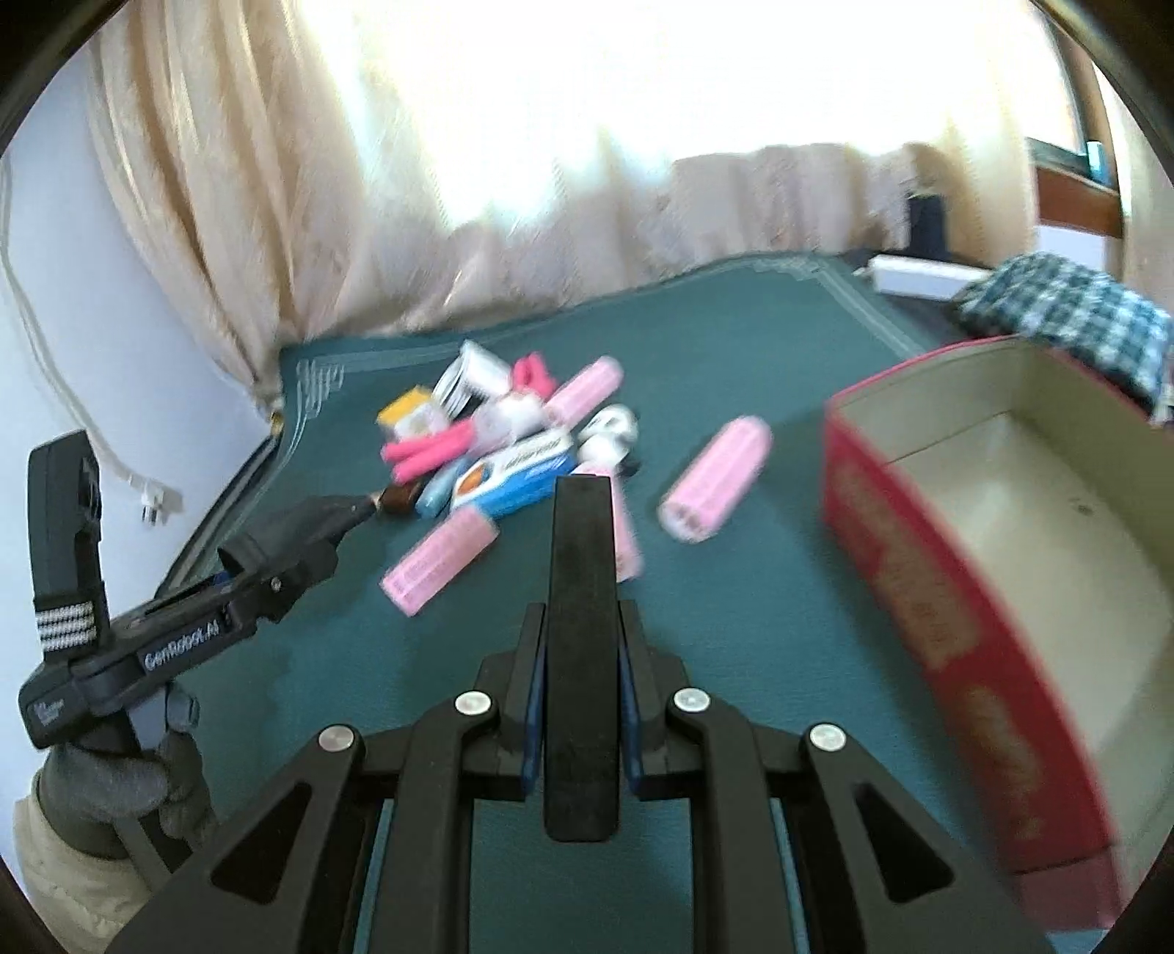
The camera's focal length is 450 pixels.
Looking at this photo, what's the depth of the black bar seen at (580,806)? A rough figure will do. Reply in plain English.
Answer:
The range from the camera to the black bar seen at (580,806) is 8 centimetres.
